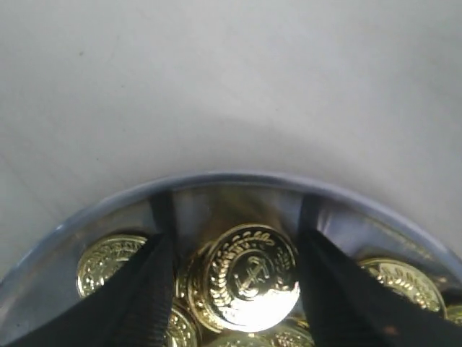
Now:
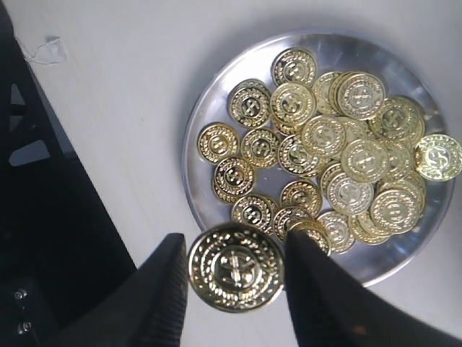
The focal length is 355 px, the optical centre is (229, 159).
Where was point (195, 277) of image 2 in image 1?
moved
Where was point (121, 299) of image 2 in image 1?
on the gripper
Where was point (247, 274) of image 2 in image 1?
moved
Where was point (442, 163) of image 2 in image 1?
out of view
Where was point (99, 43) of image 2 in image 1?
out of view
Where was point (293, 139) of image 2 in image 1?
out of view
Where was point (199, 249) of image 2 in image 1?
moved
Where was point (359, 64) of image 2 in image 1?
[245, 213]
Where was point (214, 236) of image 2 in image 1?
moved
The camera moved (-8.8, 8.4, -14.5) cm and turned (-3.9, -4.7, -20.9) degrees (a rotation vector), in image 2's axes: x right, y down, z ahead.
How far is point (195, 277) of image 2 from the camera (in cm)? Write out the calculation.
Same point in image 1: it moved, so can't triangulate
Depth by eye ≈ 11.9 cm
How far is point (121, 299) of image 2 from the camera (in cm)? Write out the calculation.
Same point in image 1: it moves with the camera, so can't triangulate
Depth by eye ≈ 7.9 cm
